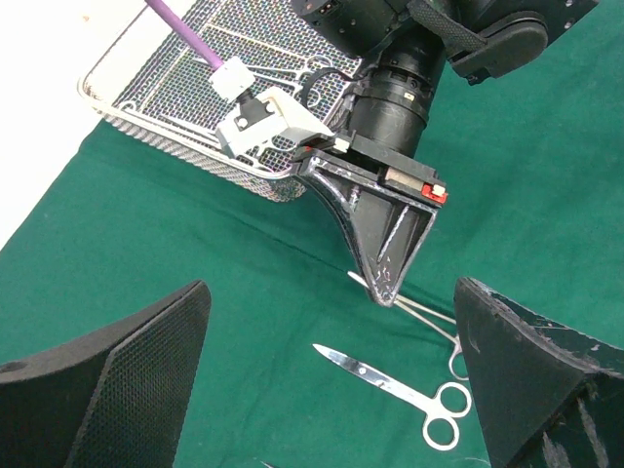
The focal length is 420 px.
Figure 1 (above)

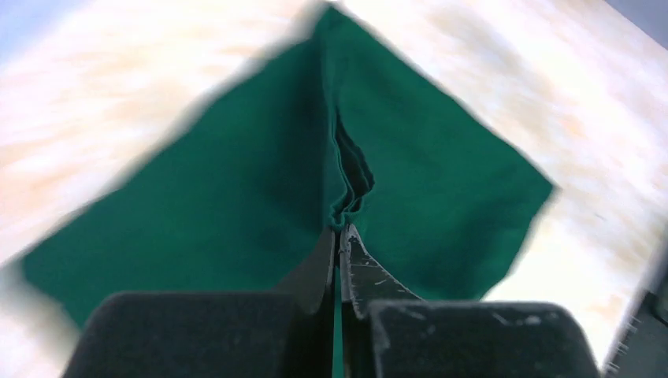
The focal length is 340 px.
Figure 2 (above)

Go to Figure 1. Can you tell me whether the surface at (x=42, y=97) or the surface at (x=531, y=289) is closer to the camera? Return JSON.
{"answer": "surface at (x=531, y=289)"}

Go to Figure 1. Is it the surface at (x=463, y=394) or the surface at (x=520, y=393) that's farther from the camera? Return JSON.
{"answer": "surface at (x=463, y=394)"}

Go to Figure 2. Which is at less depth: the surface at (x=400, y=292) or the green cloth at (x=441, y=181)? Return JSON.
{"answer": "surface at (x=400, y=292)"}

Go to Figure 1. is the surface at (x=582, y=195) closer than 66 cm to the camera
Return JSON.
{"answer": true}

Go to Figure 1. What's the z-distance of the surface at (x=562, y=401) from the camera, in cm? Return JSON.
{"answer_cm": 7.7}

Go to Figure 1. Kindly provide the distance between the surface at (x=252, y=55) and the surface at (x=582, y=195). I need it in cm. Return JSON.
{"answer_cm": 38.3}

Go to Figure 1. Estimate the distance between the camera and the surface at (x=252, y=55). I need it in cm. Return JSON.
{"answer_cm": 49.2}

